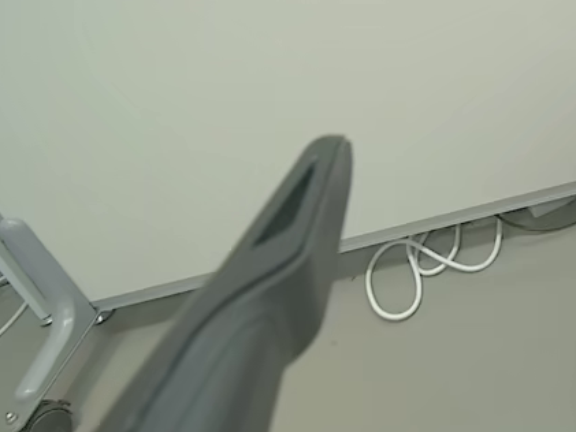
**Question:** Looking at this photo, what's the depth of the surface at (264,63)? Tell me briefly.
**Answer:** Maybe 797 mm.

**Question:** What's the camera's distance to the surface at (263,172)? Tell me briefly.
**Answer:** The depth is 893 mm.

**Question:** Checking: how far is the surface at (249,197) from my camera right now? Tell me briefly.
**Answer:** Estimated at 923 mm.

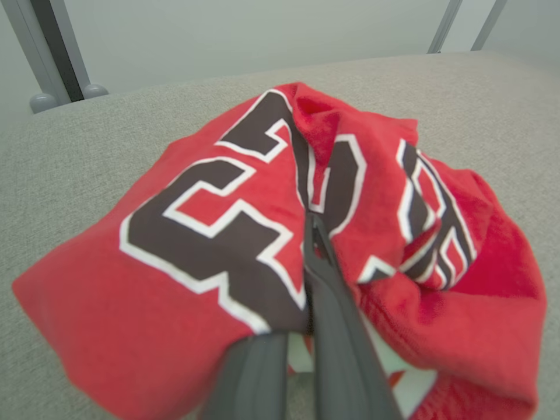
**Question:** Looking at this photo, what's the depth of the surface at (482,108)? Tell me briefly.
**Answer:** Maybe 308 mm.

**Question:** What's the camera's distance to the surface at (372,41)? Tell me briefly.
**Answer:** The depth is 790 mm.

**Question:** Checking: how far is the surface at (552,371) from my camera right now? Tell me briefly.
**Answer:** Estimated at 133 mm.

